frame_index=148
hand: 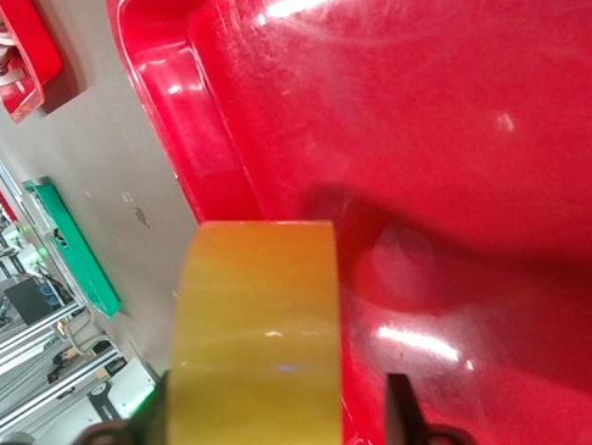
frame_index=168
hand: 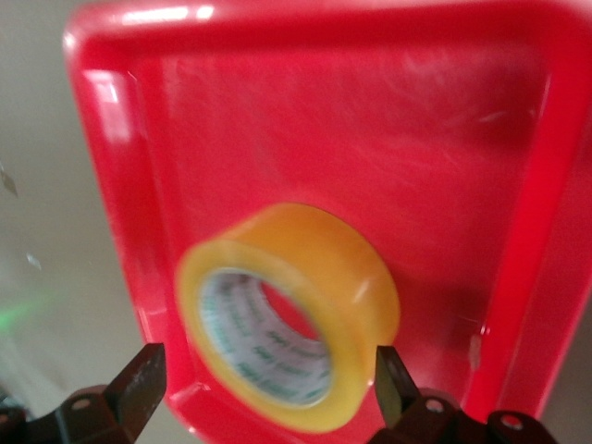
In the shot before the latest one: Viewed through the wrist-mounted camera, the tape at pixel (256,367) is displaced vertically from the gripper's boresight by 25mm up.
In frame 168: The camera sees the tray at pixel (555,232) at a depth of 119mm.
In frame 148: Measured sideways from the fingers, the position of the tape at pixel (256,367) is 7mm to the left.
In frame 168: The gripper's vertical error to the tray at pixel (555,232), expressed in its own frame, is 62mm up.
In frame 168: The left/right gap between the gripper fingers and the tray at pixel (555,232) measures 97mm to the right.
